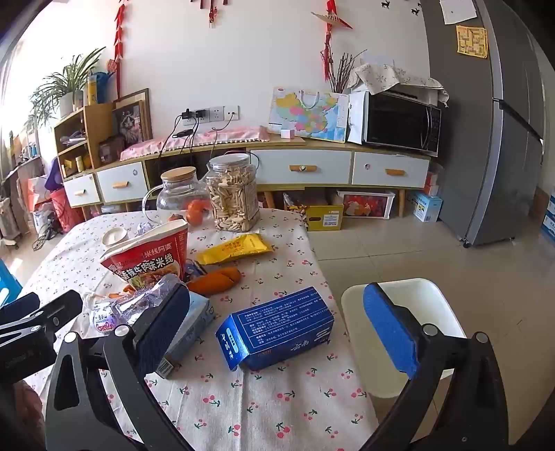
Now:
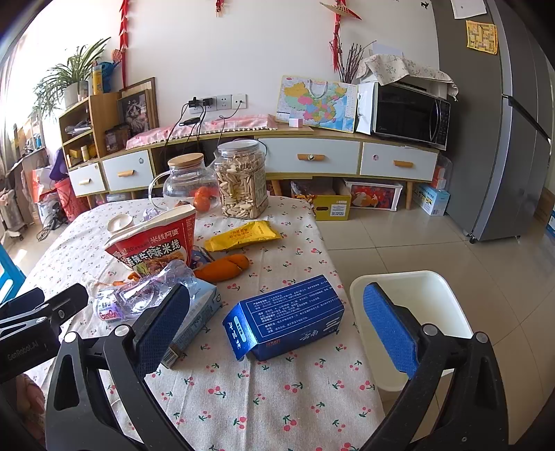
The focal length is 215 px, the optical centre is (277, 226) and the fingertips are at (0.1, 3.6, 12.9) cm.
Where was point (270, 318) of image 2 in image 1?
[261, 329]
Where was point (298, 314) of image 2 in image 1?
[288, 325]
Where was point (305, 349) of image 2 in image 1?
[296, 359]
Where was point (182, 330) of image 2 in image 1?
[177, 341]
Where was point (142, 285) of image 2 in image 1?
[137, 298]
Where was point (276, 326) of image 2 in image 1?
[267, 338]
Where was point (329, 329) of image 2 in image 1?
[319, 339]
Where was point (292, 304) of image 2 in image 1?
[283, 315]
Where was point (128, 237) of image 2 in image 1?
[123, 251]
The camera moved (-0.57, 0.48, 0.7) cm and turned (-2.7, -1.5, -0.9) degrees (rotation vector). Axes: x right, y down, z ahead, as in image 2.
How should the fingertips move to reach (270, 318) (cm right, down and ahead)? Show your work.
Match in image 1: (261, 329)
Lens distortion: small
Without the rotation = (261, 329) rotated by (2.7, 1.5, 0.9) degrees = (265, 316)
Disparity in x = 265 − 270 = -5 px, too small to triangulate
Estimated depth ≈ 20.1 cm
Right of the camera ≈ -0.7 cm
Down from the camera ≈ 9.2 cm
Offset = (right, down, depth) − fingertips = (-0.7, 9.2, 20.1) − (0.1, 3.6, 12.9) = (-0.8, 5.6, 7.2) cm
Would the fingertips close on that exact spot? no
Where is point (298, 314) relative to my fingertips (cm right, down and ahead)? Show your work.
Match in image 1: (288, 325)
Lens distortion: small
Without the rotation = (288, 325) rotated by (2.7, 1.5, 0.9) degrees = (292, 313)
Disparity in x = 292 − 298 = -6 px, too small to triangulate
Estimated depth ≈ 20.8 cm
Right of the camera ≈ 2.1 cm
Down from the camera ≈ 9.1 cm
Offset = (right, down, depth) − fingertips = (2.1, 9.1, 20.8) − (0.1, 3.6, 12.9) = (2.0, 5.5, 7.9) cm
Would the fingertips close on that exact spot? no
